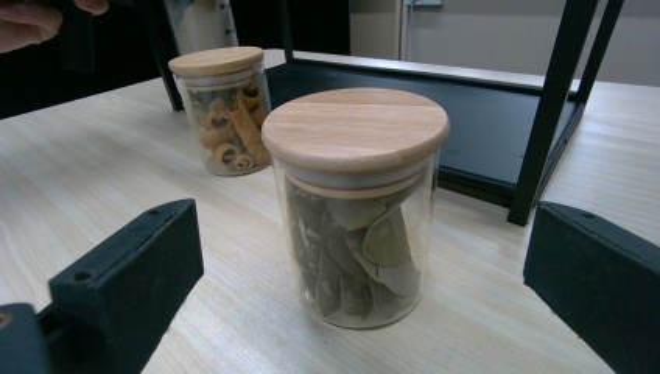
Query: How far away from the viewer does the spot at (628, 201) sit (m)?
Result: 0.213 m
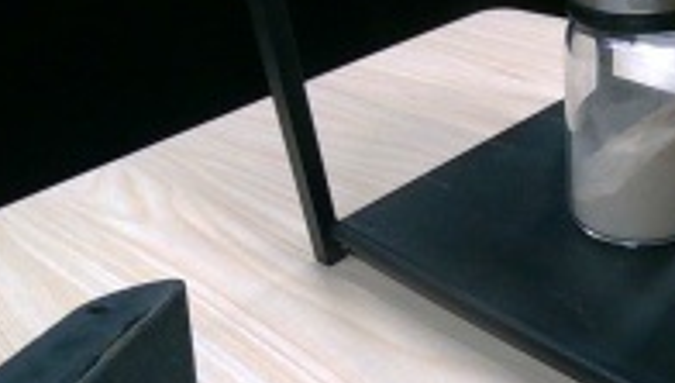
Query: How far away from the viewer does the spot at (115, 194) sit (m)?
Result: 0.423 m
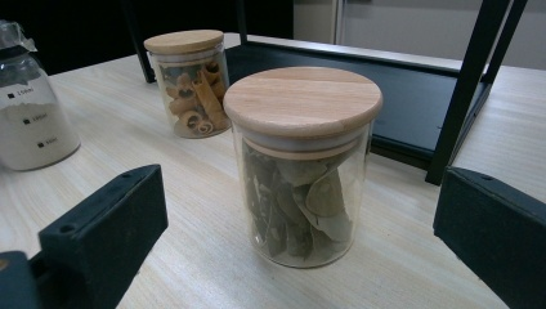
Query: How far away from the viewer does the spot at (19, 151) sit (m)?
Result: 0.224 m
